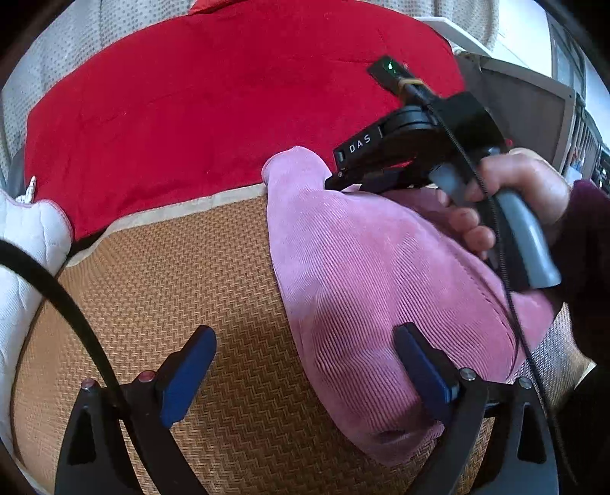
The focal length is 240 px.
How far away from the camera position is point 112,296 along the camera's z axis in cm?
21.2

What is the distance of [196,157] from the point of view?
358 mm

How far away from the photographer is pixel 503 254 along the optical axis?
0.108 m

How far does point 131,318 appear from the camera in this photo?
192 millimetres

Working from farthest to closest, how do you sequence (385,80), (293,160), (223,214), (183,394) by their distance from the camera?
1. (223,214)
2. (293,160)
3. (385,80)
4. (183,394)

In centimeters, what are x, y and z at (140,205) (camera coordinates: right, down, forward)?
(-30.3, -10.4, 34.8)

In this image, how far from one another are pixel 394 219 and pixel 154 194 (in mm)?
401

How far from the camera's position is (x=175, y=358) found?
81 mm

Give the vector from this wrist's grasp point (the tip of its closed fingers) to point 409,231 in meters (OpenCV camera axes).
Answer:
(0.072, -0.055, 0.016)

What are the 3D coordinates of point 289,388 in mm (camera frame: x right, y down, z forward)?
(-10, 94, 156)

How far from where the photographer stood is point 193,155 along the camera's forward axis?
35.6cm

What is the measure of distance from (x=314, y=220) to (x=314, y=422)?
0.145m

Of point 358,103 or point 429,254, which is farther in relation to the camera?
point 358,103

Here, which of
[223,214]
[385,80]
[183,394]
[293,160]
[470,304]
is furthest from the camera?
[223,214]

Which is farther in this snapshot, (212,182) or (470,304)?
(212,182)

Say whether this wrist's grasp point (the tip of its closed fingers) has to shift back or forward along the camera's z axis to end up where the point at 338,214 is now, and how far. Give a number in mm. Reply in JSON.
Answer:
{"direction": "forward", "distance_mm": 28}

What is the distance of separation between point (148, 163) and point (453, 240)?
1.550ft

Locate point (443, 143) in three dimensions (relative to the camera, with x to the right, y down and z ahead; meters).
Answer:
(0.090, -0.076, 0.117)

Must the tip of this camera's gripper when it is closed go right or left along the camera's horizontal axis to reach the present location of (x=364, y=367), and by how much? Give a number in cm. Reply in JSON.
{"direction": "right", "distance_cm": 2.8}

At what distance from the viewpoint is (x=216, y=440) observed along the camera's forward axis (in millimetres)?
124

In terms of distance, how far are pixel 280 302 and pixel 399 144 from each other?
16.3 cm

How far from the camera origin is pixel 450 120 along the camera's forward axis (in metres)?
0.095

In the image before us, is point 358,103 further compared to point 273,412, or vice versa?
point 358,103

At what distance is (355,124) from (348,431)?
0.463m

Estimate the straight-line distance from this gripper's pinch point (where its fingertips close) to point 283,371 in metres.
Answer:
0.063

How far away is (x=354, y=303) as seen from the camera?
11.7cm

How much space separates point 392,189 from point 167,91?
0.465 m
